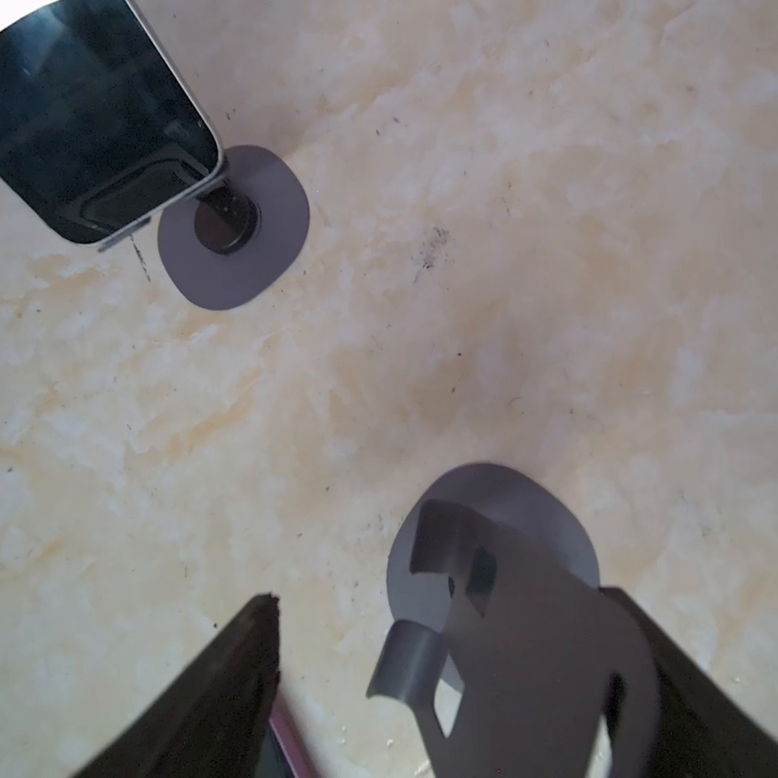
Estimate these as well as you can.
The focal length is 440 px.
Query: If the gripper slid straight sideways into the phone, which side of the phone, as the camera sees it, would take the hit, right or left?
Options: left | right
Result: right
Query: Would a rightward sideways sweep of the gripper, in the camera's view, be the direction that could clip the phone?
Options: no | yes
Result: no
